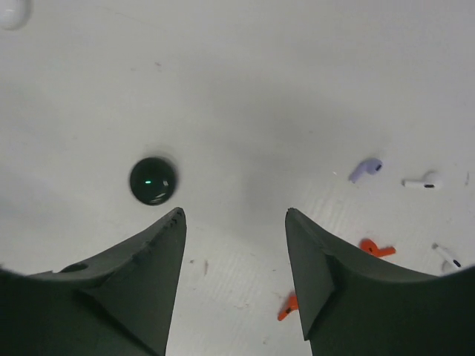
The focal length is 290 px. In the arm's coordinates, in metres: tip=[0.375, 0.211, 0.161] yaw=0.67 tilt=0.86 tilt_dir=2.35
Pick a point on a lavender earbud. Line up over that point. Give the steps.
Lavender earbud: at (372, 166)
Where the gripper would land: (255, 193)
Gap right in the picture ≈ 0.111 m
Gap up in the picture ≈ 0.028 m
Picture right, in the arm's axes = (cos(yaw), sin(yaw)) = (cos(0.67), sin(0.67)) = (0.784, 0.621)
Picture up, in the arm's axes = (-sin(yaw), cos(yaw)) = (-0.621, 0.784)
Move = gap right × picture right + gap up × picture up = 0.111 × (0.784, 0.621) + 0.028 × (-0.621, 0.784) = (0.070, 0.091) m
Target = tip + move = (0.375, 0.211) + (0.070, 0.091) = (0.445, 0.302) m
Distance to move = √(0.070² + 0.091²) = 0.115 m
Lined up to begin with (within 0.02 m)? 0.115 ≥ 0.02, so no
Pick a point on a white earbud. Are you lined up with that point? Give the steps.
White earbud: at (431, 181)
Where the gripper would land: (255, 193)
Gap right in the picture ≈ 0.166 m
Gap up in the picture ≈ 0.014 m
Picture right, in the arm's axes = (cos(yaw), sin(yaw)) = (cos(0.67), sin(0.67)) = (0.784, 0.621)
Picture up, in the arm's axes = (-sin(yaw), cos(yaw)) = (-0.621, 0.784)
Move = gap right × picture right + gap up × picture up = 0.166 × (0.784, 0.621) + 0.014 × (-0.621, 0.784) = (0.121, 0.114) m
Target = tip + move = (0.375, 0.211) + (0.121, 0.114) = (0.496, 0.325) m
Distance to move = √(0.121² + 0.114²) = 0.166 m
Lined up (within 0.02 m)? 0.166 ≥ 0.02, so no
